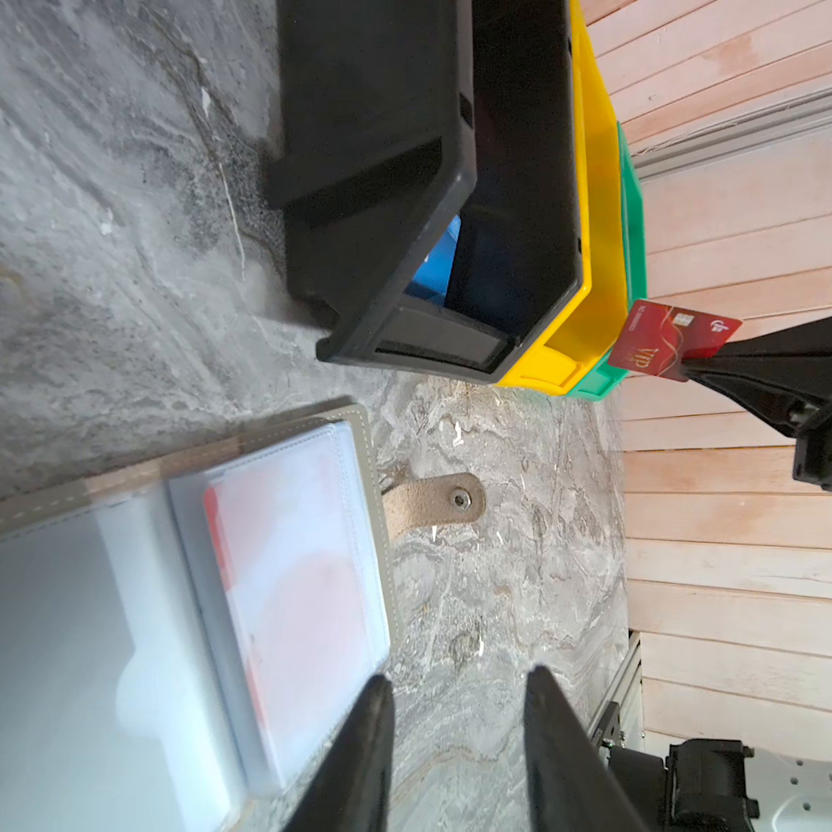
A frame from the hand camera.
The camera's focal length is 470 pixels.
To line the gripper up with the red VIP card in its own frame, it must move 2 millimetres up.
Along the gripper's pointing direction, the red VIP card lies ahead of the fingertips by 226 millimetres.
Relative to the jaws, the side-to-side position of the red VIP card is 142 millimetres right.
